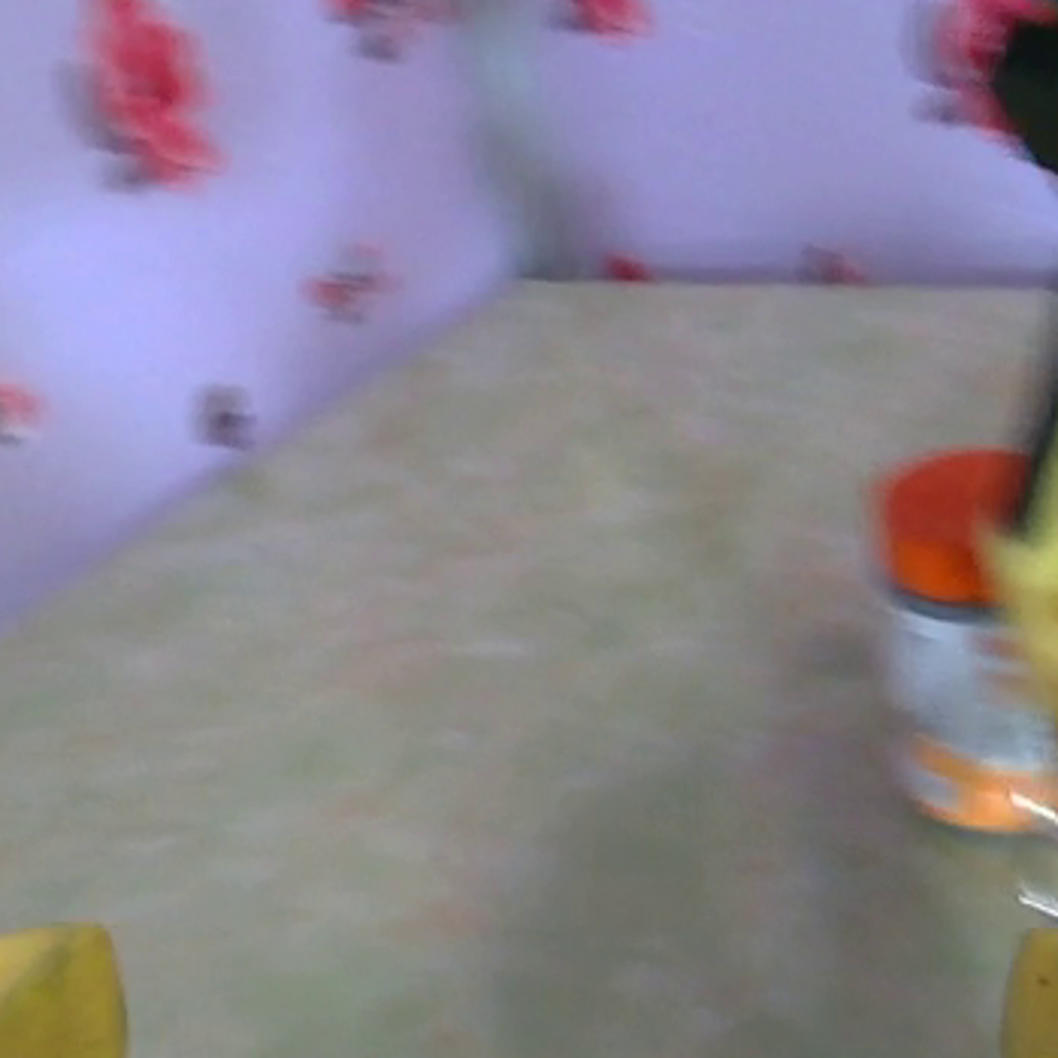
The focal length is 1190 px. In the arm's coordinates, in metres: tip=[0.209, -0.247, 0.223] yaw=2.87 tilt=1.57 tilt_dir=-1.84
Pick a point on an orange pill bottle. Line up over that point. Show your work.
Orange pill bottle: pixel (953, 651)
Spot straight below the gripper: below the image
Offset right in the image: about 0.077 m
Offset up in the image: about 0.202 m
Image right, in the arm's axes = (cos(yaw), sin(yaw)) = (cos(2.87), sin(2.87)) = (-0.963, 0.268)
Image up, in the arm's axes = (-sin(yaw), cos(yaw)) = (-0.268, -0.963)
Move = offset right * image right + offset up * image up = 0.077 * (-0.963, 0.268) + 0.202 * (-0.268, -0.963) = (-0.128, -0.174) m
Target = tip + move = (0.209, -0.247) + (-0.128, -0.174) = (0.081, -0.421) m
Length of the move = sqrt((-0.128)^2 + (-0.174)^2) = 0.216 m
Already lined up (within 0.02 m)? 0.216 >= 0.02, so no
